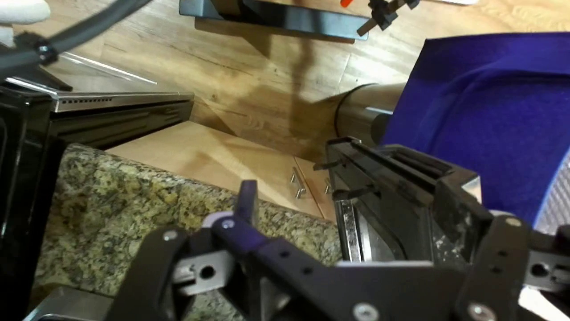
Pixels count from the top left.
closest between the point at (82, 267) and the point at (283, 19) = the point at (82, 267)
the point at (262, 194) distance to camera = 23.0 inches
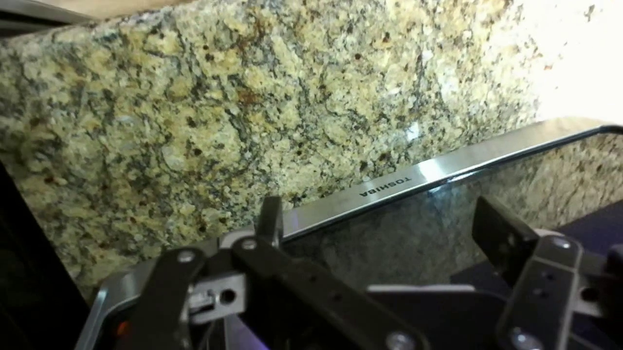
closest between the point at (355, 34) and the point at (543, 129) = the point at (355, 34)
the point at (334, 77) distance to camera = 13.2 inches
